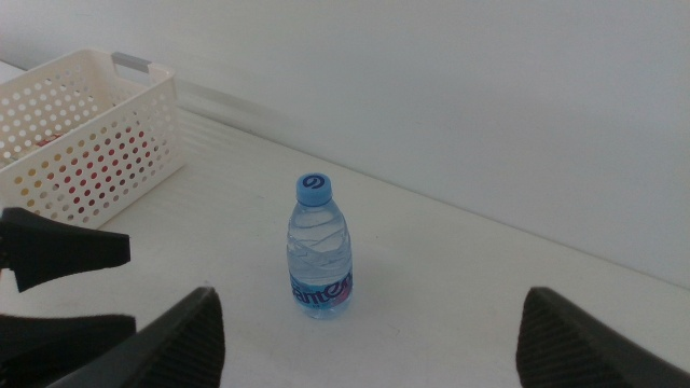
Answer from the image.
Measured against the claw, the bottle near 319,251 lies left.
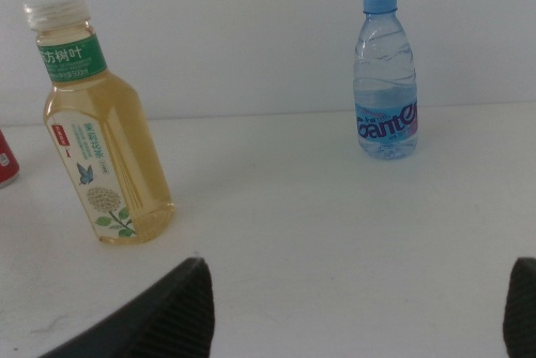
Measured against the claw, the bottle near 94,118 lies left.
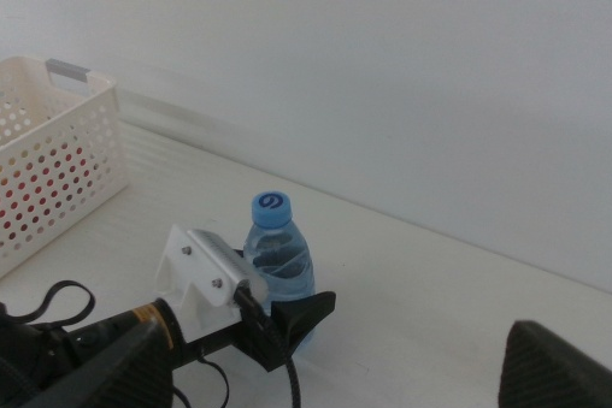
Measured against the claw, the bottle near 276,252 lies left.
